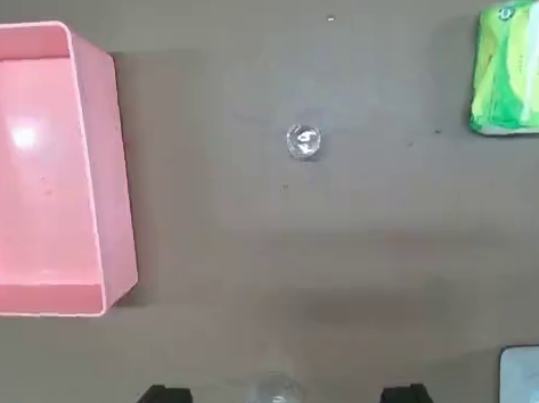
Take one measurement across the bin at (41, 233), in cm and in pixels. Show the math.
True size ~ 32.5 cm
Edges: (43, 22), (43, 314)
Size in the image = 314 - 22 = 292 px
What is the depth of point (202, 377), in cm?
63.6
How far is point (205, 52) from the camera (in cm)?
53.9
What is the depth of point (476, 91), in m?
0.494
